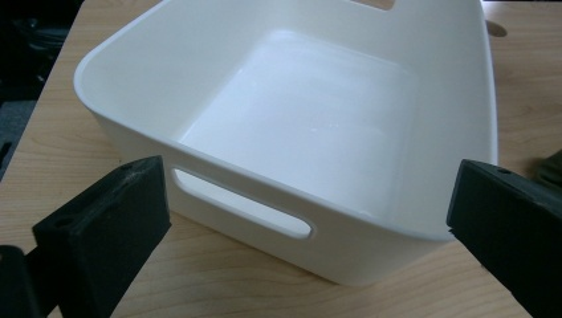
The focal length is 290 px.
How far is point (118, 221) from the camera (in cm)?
6.5
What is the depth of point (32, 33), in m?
1.100
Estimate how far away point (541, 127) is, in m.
0.287
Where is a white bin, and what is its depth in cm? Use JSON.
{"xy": [285, 126], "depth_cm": 25.4}
